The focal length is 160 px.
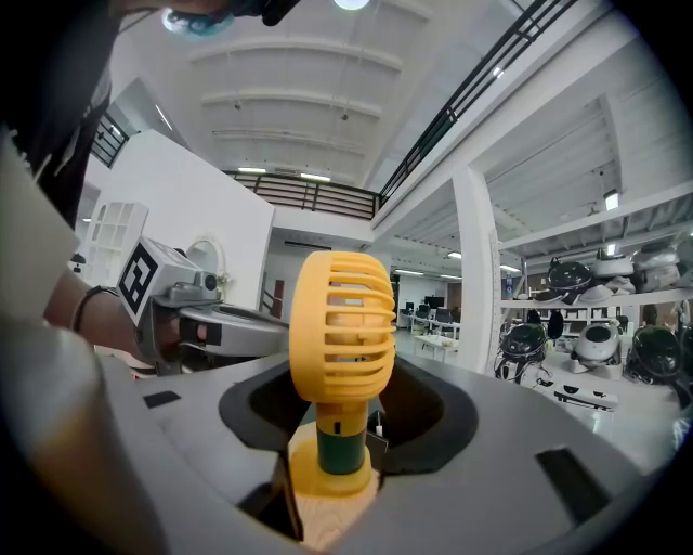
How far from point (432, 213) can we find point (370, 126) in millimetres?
3667

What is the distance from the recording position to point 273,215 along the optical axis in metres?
1.759

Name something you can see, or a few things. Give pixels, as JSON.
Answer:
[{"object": "fan", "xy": [340, 324]}]

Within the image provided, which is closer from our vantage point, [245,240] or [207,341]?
[207,341]

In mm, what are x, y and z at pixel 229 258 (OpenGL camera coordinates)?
(-1286, 185, -1539)

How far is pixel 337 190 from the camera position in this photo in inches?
142.51

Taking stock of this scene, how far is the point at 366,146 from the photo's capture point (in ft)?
15.213

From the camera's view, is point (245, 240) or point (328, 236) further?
point (328, 236)

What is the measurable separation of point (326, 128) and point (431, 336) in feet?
20.517

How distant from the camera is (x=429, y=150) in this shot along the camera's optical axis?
1.968 meters

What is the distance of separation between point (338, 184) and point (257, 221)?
2.631 meters

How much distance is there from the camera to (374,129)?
153.98 inches

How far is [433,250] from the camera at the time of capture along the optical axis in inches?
155.71

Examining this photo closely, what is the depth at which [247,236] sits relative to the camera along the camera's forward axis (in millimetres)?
1627

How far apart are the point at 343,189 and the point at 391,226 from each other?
176.2 centimetres

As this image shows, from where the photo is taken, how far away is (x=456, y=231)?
294.0 centimetres

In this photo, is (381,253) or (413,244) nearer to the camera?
(413,244)

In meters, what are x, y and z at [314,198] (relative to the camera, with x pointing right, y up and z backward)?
(-0.760, 1.747, -3.484)
